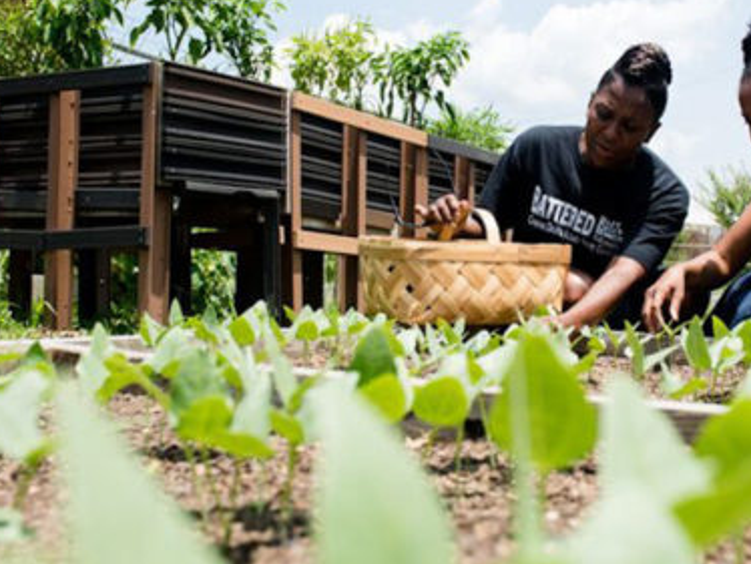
farther from camera: the wicker basket or pixel x=615, y=153?
pixel x=615, y=153

Where along the depth axis is the woman in black t-shirt, counting from the camera, in meters? Number only.
2.56

Find the depth of pixel x=193, y=115. Answer in meters. Number only.
2.49

